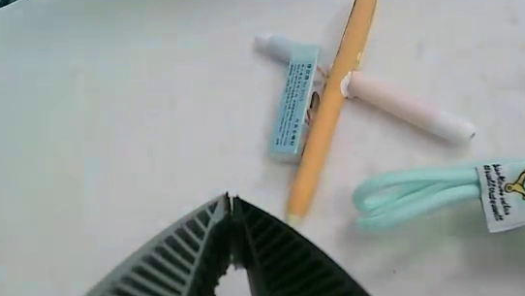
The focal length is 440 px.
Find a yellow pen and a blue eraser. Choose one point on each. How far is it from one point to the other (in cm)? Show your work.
Yellow pen: at (361, 15), depth ≈ 22.6 cm
Blue eraser: at (300, 97), depth ≈ 21.0 cm
Gap in the image plane ≈ 5.5 cm
Depth gap = 22.6 - 21.0 = 1.6 cm
Distance = sqrt(gap in the image plane^2 + depth gap^2) = sqrt(5.5^2 + 1.6^2) = 5.7 cm
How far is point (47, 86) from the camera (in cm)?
32.8
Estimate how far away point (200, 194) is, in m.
0.219
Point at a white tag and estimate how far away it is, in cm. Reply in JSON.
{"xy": [522, 194], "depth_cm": 14.0}
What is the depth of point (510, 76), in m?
0.191
